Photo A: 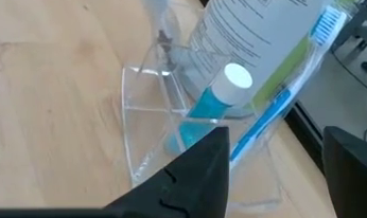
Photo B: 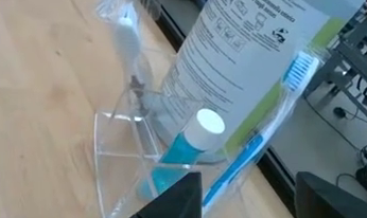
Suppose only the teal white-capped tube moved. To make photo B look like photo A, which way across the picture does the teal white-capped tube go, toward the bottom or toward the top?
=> Toward the top.
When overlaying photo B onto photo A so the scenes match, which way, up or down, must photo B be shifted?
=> Up.
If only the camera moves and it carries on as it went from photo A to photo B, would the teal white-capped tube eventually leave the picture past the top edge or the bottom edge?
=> The bottom edge.
